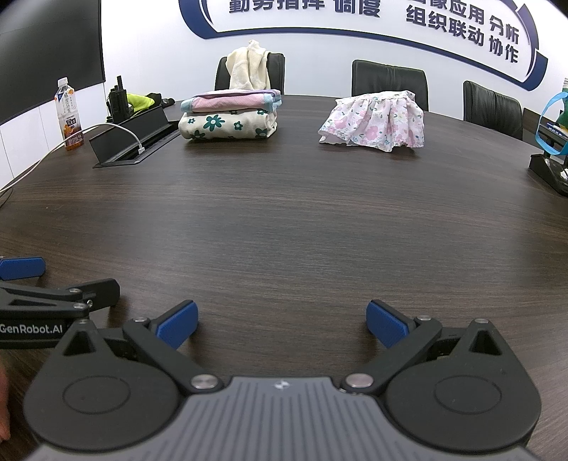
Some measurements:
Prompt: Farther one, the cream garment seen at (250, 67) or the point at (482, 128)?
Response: The cream garment seen at (250, 67).

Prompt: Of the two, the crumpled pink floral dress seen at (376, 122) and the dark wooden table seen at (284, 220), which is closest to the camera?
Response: The dark wooden table.

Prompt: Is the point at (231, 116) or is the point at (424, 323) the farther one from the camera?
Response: The point at (231, 116).

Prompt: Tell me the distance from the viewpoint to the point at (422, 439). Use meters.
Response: Roughly 0.036 meters.

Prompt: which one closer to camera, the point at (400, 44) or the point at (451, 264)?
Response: The point at (451, 264).

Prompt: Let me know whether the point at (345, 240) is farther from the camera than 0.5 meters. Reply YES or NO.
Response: NO.

